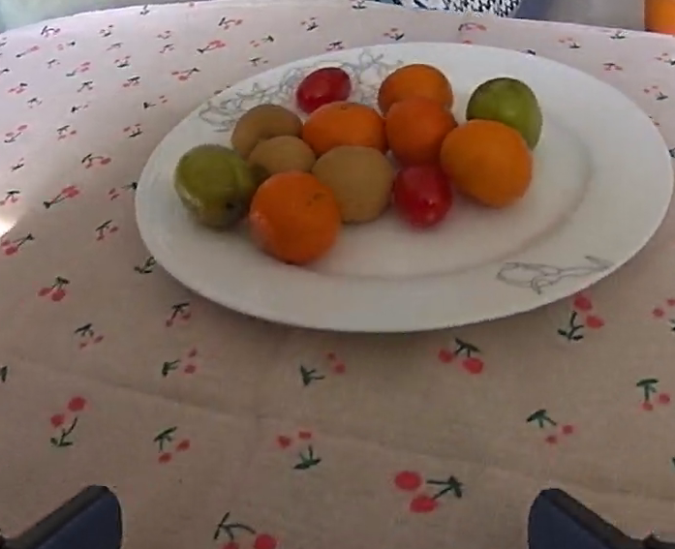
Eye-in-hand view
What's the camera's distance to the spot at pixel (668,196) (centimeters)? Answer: 23.3 cm, roughly.
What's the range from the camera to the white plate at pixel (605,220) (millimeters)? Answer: Roughly 232 mm from the viewpoint.
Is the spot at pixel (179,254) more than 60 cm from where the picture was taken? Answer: No
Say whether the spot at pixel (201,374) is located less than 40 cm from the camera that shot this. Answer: Yes
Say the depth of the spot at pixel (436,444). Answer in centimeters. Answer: The depth is 18.8 cm.
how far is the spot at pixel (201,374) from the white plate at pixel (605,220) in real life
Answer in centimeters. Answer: Roughly 14.2 cm in a straight line.
